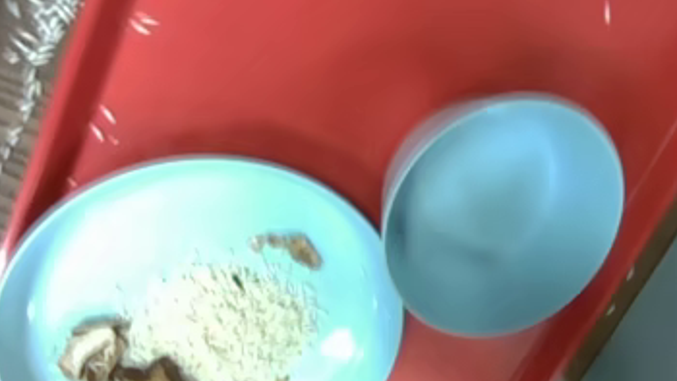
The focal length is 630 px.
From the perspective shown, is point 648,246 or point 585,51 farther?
point 648,246

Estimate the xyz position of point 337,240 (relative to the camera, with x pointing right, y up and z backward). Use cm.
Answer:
(0.1, -2.5, -31.6)

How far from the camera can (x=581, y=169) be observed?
0.994 feet

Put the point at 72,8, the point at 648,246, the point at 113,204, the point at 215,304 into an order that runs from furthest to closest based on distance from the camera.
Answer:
1. the point at 648,246
2. the point at 215,304
3. the point at 113,204
4. the point at 72,8

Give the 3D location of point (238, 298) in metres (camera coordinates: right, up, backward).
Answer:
(-0.047, -0.053, -0.312)

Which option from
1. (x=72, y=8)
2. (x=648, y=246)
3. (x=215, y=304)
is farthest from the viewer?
(x=648, y=246)

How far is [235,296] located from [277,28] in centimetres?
12.8

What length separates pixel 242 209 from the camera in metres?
0.302

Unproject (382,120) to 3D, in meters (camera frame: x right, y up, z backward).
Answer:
(0.022, 0.033, -0.300)

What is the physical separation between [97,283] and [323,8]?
0.529 feet

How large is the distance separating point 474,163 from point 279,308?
0.122 m

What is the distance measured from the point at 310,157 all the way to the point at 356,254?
5.6cm

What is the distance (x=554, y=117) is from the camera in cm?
28.9

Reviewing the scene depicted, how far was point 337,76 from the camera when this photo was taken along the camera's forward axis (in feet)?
0.947

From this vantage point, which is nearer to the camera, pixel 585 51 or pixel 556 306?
pixel 585 51

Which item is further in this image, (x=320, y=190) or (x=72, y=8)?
(x=320, y=190)

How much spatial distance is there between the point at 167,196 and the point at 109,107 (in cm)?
4.4

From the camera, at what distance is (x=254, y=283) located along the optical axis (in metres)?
0.314

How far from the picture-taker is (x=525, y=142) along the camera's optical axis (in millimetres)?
312

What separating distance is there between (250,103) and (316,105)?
0.029m

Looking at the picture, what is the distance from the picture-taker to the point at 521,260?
0.340m

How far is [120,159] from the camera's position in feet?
0.945

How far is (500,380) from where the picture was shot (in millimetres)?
377
